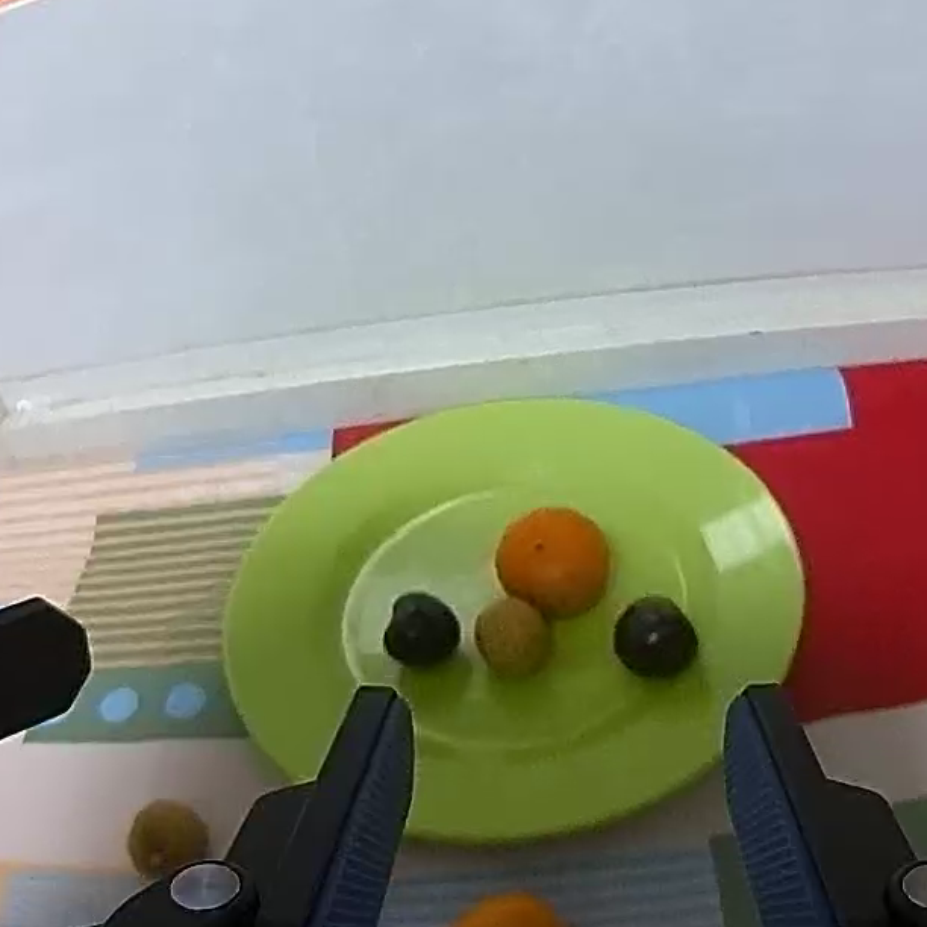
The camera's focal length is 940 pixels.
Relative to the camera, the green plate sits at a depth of 301 millimeters.
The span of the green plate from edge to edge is 216 millimeters.
